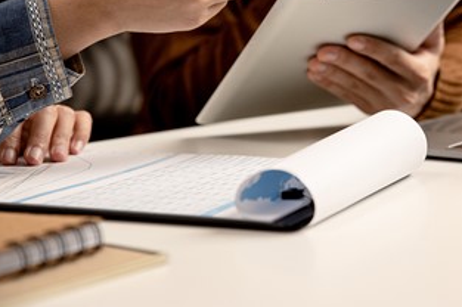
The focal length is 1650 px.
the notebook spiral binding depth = 1.15 metres
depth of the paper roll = 1.34 metres
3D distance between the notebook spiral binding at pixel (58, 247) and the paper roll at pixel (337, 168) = 0.28 metres
